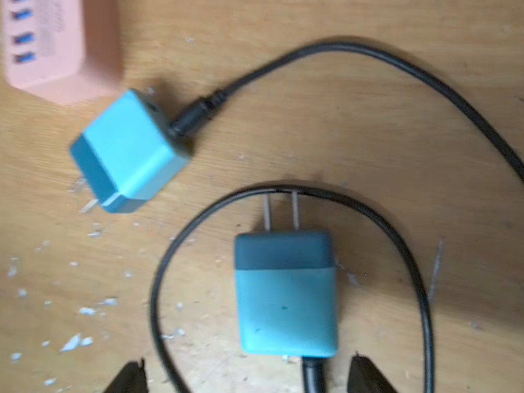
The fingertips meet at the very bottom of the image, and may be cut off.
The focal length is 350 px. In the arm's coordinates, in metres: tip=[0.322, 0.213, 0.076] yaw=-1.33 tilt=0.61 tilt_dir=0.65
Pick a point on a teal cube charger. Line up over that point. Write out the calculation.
Teal cube charger: at (285, 262)
Where the gripper would land: (268, 331)
Gap right in the picture ≈ 0.007 m
Gap up in the picture ≈ 0.025 m
Picture right, in the arm's axes = (cos(yaw), sin(yaw)) = (cos(-1.33), sin(-1.33)) = (0.238, -0.971)
Picture up, in the arm's axes = (-sin(yaw), cos(yaw)) = (0.971, 0.238)
Move = gap right * picture right + gap up * picture up = 0.007 * (0.238, -0.971) + 0.025 * (0.971, 0.238) = (0.026, -0.001) m
New position = tip + move = (0.322, 0.213) + (0.026, -0.001) = (0.348, 0.212) m
Distance to move = sqrt(0.026^2 + (-0.001)^2) = 0.026 m
Already lined up (within 0.02 m)? 0.026 >= 0.02, so no
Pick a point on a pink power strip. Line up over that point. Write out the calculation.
Pink power strip: at (58, 7)
Where the gripper would land: (268, 331)
Gap right in the picture ≈ -0.104 m
Gap up in the picture ≈ 0.136 m
Picture right, in the arm's axes = (cos(yaw), sin(yaw)) = (cos(-1.33), sin(-1.33)) = (0.238, -0.971)
Picture up, in the arm's axes = (-sin(yaw), cos(yaw)) = (0.971, 0.238)
Move = gap right * picture right + gap up * picture up = -0.104 * (0.238, -0.971) + 0.136 * (0.971, 0.238) = (0.107, 0.133) m
New position = tip + move = (0.322, 0.213) + (0.107, 0.133) = (0.429, 0.346) m
Distance to move = sqrt(0.107^2 + 0.133^2) = 0.171 m
Already lined up (within 0.02 m)? 0.171 >= 0.02, so no
